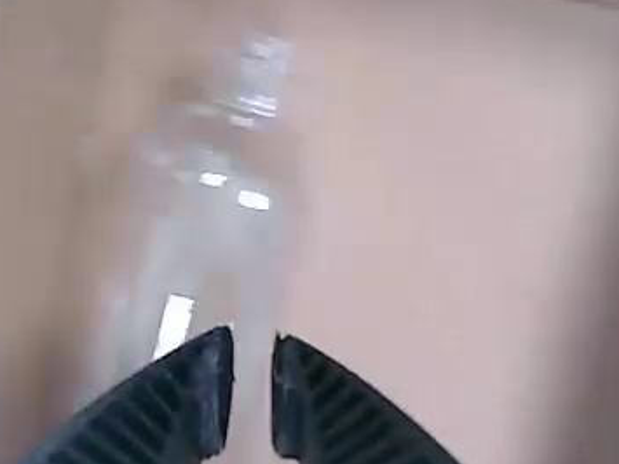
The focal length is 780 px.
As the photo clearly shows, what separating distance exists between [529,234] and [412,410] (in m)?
0.049

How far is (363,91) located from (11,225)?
3.28 inches

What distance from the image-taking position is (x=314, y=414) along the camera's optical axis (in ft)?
0.374

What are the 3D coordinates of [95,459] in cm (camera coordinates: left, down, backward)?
(2.8, 3.0, -10.1)

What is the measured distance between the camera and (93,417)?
10.9 cm

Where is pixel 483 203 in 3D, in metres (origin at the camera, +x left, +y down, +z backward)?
(-0.040, -0.007, -0.182)

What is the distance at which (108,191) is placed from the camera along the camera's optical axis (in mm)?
188

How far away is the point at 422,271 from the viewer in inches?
7.25

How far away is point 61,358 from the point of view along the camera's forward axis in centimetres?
19.3

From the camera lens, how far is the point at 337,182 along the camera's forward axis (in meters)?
0.185

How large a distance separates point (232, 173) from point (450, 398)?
0.243 feet

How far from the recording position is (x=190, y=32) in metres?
0.184

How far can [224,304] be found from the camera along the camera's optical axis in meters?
0.189

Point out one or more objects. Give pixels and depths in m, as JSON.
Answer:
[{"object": "cardboard box", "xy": [497, 201], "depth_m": 0.182}]
